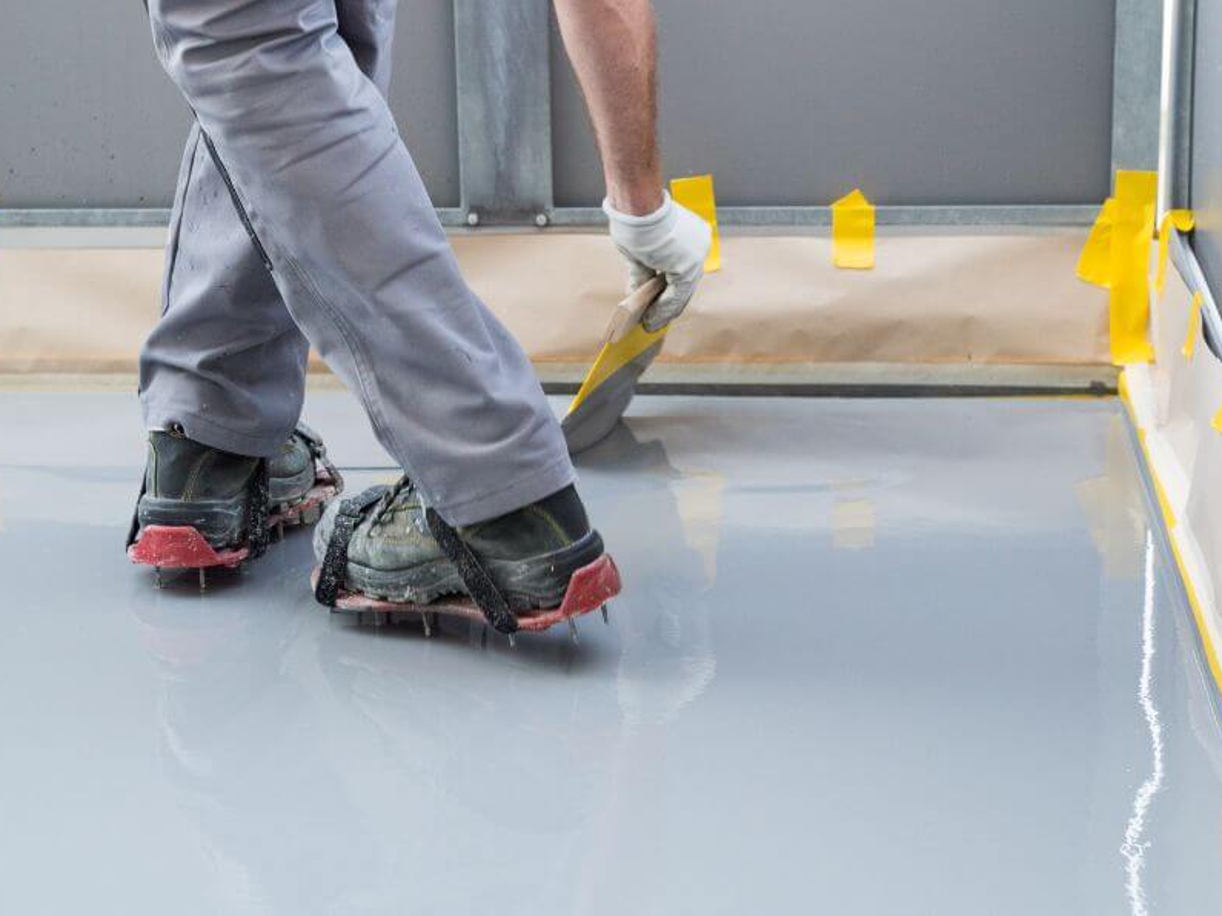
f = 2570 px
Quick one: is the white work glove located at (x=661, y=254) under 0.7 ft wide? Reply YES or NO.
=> YES.
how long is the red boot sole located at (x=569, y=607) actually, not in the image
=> Approx. 1 ft.
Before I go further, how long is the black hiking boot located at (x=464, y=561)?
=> Approx. 1 ft.
